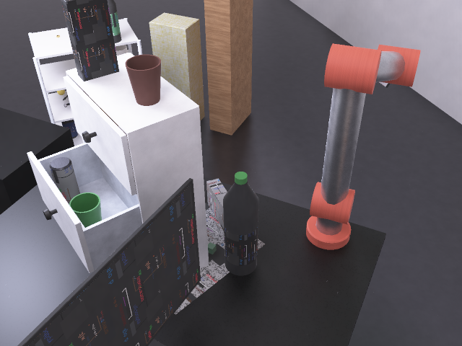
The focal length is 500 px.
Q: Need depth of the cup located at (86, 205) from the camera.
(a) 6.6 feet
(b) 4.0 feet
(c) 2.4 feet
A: b
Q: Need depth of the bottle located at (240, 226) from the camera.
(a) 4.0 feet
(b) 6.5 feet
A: a
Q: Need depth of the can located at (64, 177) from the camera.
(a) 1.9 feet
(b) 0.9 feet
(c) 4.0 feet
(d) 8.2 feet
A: c
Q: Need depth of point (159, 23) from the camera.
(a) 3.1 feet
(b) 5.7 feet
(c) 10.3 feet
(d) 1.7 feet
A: c
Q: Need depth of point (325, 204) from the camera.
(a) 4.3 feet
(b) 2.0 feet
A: a
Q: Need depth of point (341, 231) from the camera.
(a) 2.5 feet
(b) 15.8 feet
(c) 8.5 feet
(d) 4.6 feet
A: d
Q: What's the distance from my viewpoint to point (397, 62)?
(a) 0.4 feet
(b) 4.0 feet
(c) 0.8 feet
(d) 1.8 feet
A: b
